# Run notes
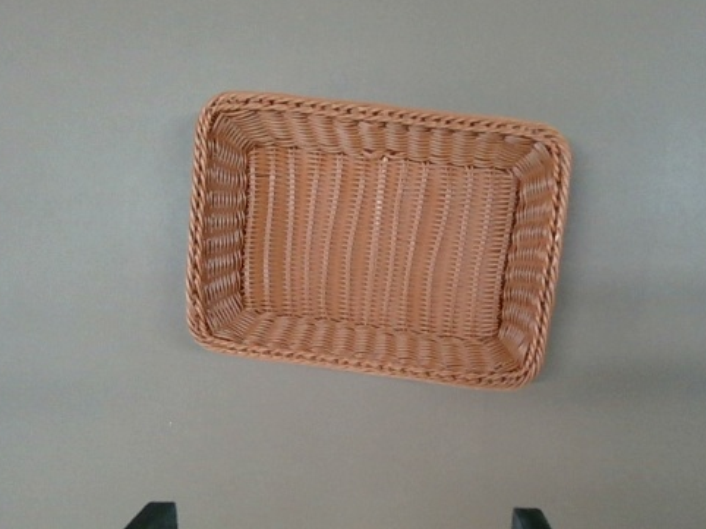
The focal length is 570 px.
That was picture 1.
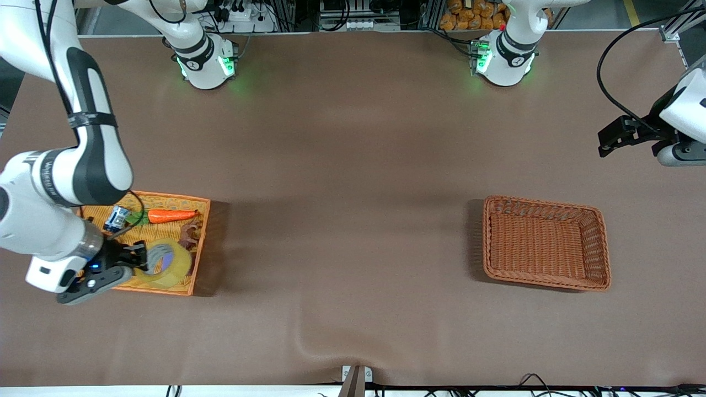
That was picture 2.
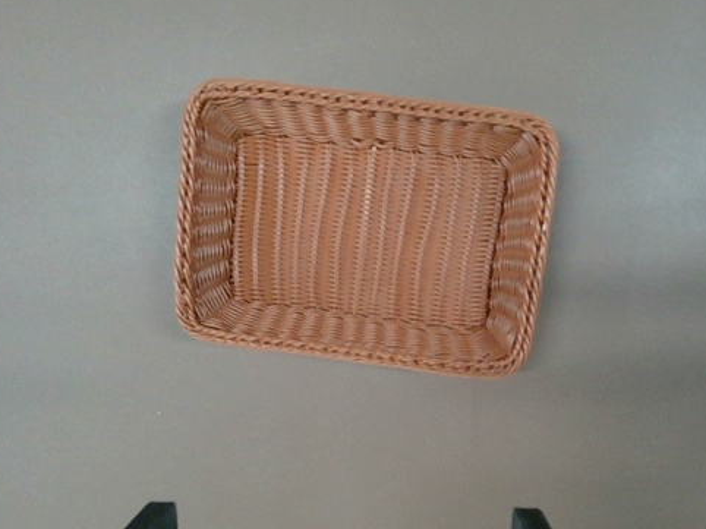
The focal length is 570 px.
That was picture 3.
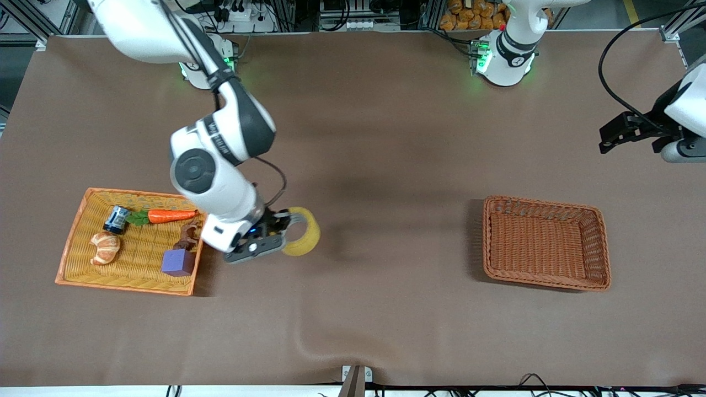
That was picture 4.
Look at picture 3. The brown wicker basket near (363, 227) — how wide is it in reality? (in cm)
Around 24.4 cm.
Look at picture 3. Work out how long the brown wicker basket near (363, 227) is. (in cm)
Around 34.6 cm.
